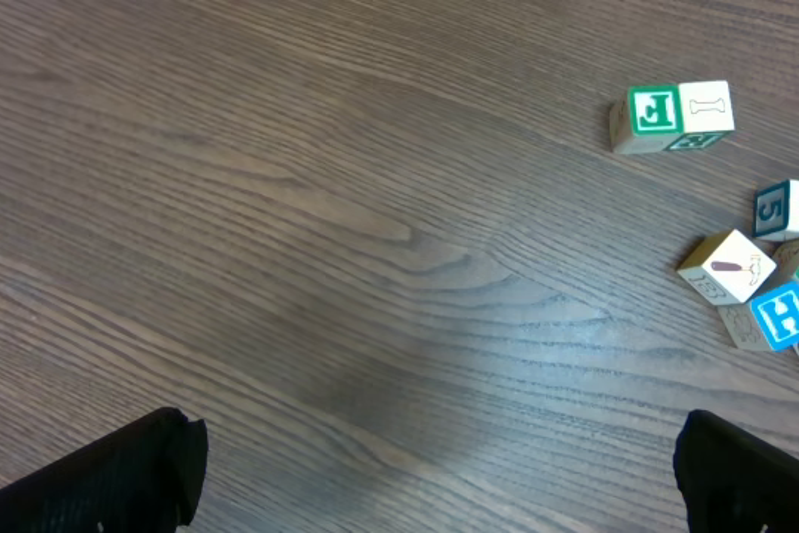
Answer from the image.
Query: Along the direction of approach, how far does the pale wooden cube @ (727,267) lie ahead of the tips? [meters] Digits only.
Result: 0.168
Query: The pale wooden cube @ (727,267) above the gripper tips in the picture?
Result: yes
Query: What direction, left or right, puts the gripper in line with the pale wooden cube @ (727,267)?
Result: right
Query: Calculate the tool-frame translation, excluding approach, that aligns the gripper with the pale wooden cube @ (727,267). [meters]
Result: right by 0.170; down by 0.044
